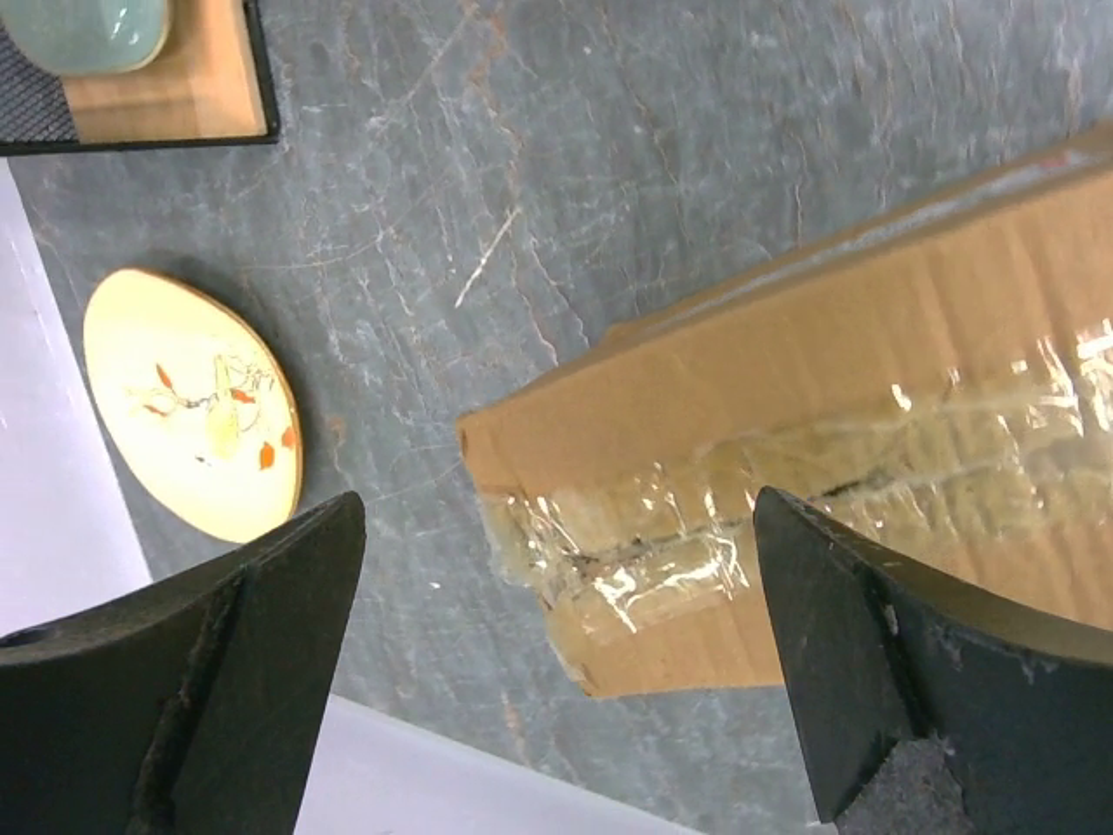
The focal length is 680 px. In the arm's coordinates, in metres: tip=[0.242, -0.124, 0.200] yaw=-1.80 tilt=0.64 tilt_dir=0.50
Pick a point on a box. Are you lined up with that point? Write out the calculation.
Box: at (910, 373)
Going straight down, the gripper lands at: (644, 418)
Offset right in the image ≈ 0.063 m
Offset up in the image ≈ 0.023 m
Image right, in the arm's axes = (cos(yaw), sin(yaw)) = (cos(-1.80), sin(-1.80)) = (-0.227, -0.974)
Image up, in the arm's axes = (-sin(yaw), cos(yaw)) = (0.974, -0.227)
Move = offset right * image right + offset up * image up = 0.063 * (-0.227, -0.974) + 0.023 * (0.974, -0.227) = (0.008, -0.067) m
Goal = tip + move = (0.242, -0.124) + (0.008, -0.067) = (0.250, -0.191) m
Distance to move = sqrt(0.008^2 + (-0.067)^2) = 0.067 m
Lined up (within 0.02 m)? 0.067 >= 0.02, so no
